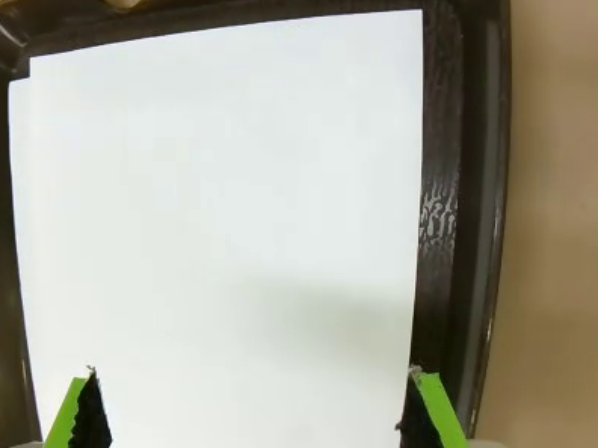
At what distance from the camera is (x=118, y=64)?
0.820 feet

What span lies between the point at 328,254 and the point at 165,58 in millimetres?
117

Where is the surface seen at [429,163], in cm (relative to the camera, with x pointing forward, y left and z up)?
(19.4, -4.8, 2.2)

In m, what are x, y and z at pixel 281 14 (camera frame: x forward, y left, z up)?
(0.211, 0.006, 0.085)

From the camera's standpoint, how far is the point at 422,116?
0.193m

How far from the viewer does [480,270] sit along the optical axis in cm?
17.6

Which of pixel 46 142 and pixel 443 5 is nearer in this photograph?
pixel 443 5

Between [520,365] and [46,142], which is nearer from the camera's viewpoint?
[520,365]

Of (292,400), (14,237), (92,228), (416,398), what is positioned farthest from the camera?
(14,237)

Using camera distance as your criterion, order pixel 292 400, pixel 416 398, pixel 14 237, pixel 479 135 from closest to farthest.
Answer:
pixel 416 398, pixel 479 135, pixel 292 400, pixel 14 237

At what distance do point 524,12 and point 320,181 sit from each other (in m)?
0.102

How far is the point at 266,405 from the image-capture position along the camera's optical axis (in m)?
0.236

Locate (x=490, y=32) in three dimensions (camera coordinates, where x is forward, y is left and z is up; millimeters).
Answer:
(165, -64, 63)

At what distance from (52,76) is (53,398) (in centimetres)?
19.5

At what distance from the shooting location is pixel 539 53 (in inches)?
6.88

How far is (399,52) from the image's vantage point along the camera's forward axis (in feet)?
0.636

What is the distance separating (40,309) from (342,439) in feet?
0.633

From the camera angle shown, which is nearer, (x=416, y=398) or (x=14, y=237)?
(x=416, y=398)

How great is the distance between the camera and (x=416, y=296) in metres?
0.202

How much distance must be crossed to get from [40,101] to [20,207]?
0.064 metres

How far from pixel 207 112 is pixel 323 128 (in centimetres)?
5.5

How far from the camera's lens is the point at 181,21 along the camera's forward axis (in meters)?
0.231

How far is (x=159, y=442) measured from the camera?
0.880 ft
